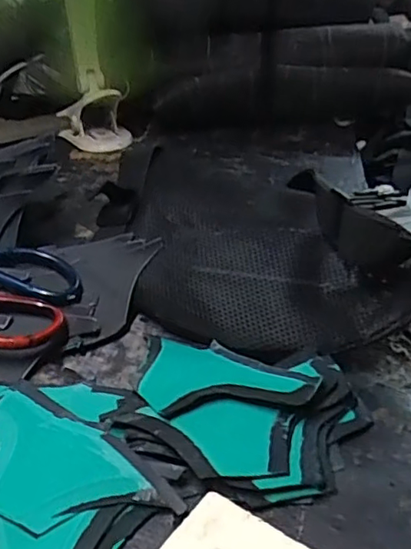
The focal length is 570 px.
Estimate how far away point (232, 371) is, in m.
0.380
